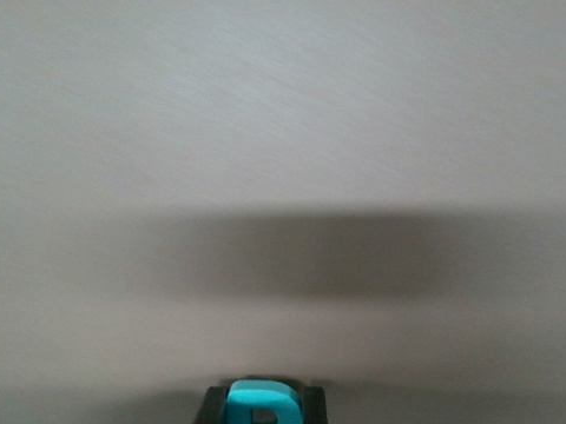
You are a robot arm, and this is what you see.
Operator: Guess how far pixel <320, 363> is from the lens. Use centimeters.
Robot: Its depth is about 15.8 cm.
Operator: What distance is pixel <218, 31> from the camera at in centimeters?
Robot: Roughly 15.0 cm from the viewpoint.
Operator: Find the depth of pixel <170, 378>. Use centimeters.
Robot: Approximately 16.3 cm.
